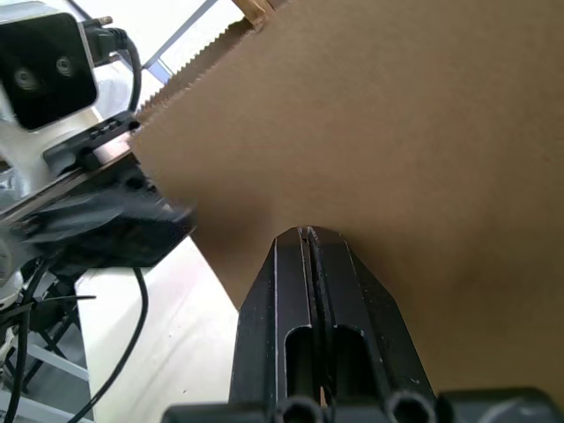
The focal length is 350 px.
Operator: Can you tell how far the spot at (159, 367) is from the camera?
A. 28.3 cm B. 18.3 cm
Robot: A. 28.3 cm
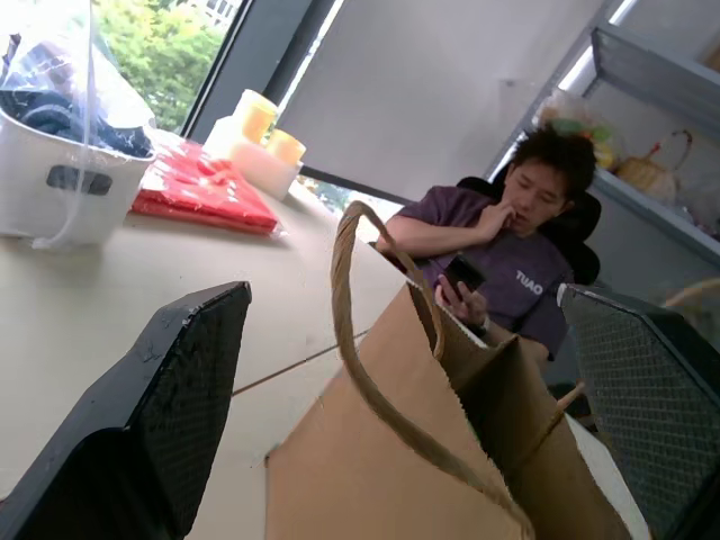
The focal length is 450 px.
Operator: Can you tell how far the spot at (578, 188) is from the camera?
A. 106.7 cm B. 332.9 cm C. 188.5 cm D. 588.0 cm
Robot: A. 106.7 cm
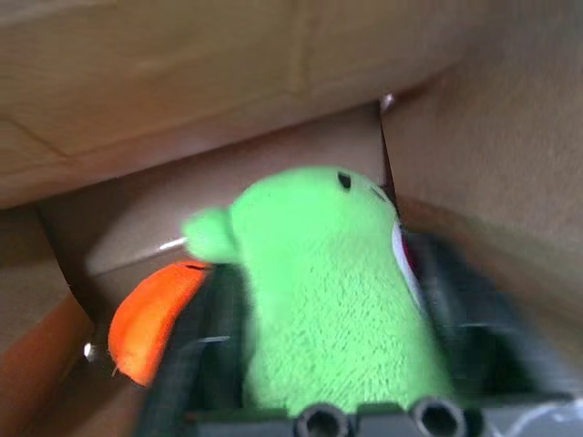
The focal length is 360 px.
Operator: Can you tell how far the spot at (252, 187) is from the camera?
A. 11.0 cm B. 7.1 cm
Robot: A. 11.0 cm
